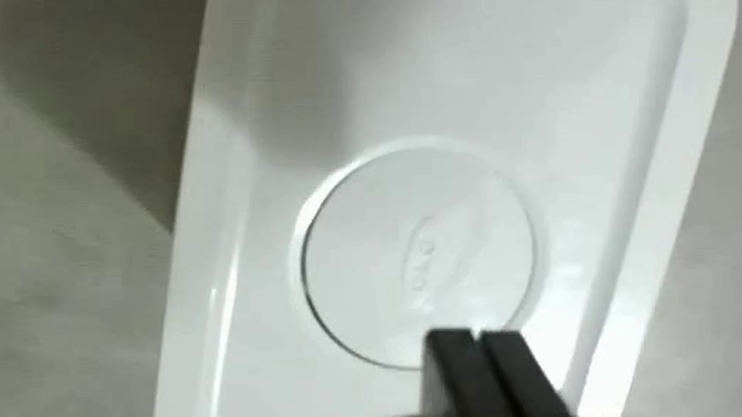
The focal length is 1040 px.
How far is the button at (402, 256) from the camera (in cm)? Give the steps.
Physical size ≈ 5.1 cm
Opposite edges: (305, 299), (526, 203)
Apparent size = √((526 − 305)² + (299 − 203)²) = 241 px
Distance = focal length × physical size ÷ apparent size = 1040 × 5.1 ÷ 241 = 22.0 cm
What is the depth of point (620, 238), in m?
0.222
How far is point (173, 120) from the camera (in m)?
0.375
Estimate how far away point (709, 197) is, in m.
0.390
